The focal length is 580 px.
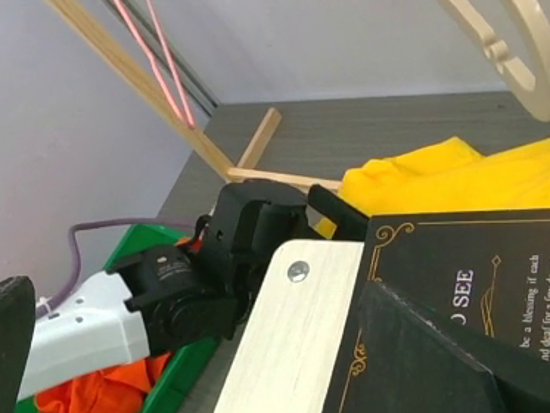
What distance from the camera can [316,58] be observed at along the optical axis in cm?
86.5

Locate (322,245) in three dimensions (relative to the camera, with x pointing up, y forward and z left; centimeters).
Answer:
(-2.0, 30.0, -2.3)

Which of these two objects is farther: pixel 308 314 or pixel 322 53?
pixel 322 53

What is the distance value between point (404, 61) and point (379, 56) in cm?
3.4

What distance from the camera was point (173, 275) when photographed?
17.35 inches

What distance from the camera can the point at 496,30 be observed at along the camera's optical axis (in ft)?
2.26

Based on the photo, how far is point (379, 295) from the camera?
13.6cm

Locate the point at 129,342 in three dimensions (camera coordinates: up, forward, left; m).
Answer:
(-0.100, 0.413, 0.107)

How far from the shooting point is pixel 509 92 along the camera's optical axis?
75.0 centimetres

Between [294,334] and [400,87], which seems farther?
[400,87]

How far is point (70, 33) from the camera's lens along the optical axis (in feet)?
2.81

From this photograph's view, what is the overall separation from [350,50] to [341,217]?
1.163ft

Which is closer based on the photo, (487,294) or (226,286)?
(487,294)

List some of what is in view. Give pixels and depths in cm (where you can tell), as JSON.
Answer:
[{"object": "wooden hanger", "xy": [522, 16]}, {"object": "black card", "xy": [423, 260], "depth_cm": 25.4}]

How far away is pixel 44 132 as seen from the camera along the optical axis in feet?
2.76

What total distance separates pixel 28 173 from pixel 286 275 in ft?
2.14

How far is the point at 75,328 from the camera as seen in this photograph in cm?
39.3

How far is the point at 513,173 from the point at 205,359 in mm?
420
